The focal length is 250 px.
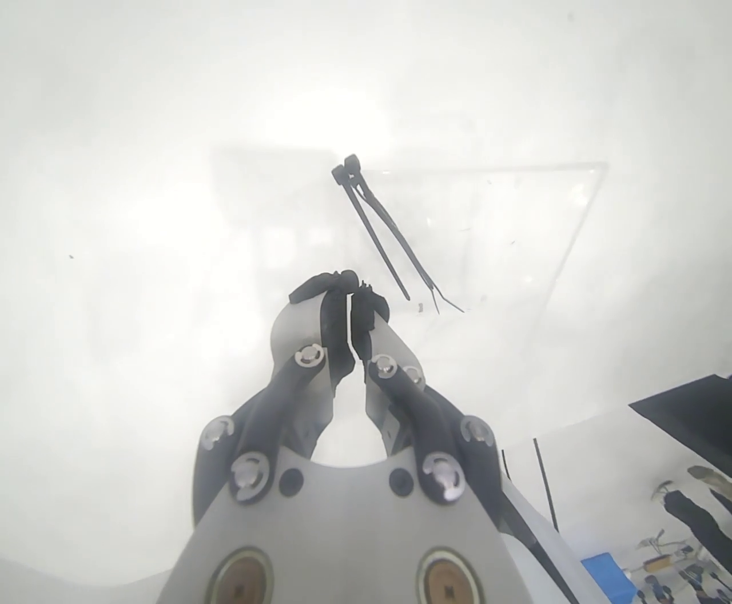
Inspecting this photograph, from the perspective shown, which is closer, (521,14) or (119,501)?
(521,14)

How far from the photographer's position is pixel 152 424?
0.206m

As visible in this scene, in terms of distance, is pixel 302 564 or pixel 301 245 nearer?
pixel 302 564

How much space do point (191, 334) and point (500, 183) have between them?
22.6cm

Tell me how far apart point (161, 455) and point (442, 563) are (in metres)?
0.268

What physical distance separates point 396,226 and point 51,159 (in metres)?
0.184

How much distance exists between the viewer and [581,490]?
1.607 metres

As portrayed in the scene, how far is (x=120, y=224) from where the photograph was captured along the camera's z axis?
0.472 ft

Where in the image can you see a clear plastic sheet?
[514,241]

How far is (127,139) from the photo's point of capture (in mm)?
128

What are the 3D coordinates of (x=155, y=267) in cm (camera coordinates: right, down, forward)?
(-12.0, -2.0, 15.6)

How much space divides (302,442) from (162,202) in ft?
0.481

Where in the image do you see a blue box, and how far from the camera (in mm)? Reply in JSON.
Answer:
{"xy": [606, 572], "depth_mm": 1952}

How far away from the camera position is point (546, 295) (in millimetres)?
196

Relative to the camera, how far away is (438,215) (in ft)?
0.529

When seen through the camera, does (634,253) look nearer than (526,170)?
No

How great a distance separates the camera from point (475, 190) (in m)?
0.157

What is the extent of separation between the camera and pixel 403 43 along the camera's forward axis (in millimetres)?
124

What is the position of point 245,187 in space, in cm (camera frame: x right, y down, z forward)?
(-6.0, -6.3, 14.3)
